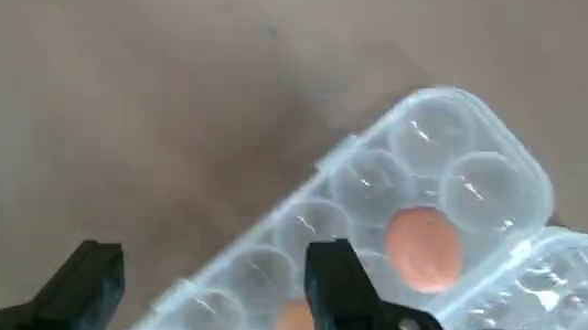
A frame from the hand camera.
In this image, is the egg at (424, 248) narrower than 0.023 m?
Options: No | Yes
No
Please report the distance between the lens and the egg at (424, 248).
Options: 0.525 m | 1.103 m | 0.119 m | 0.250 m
0.250 m
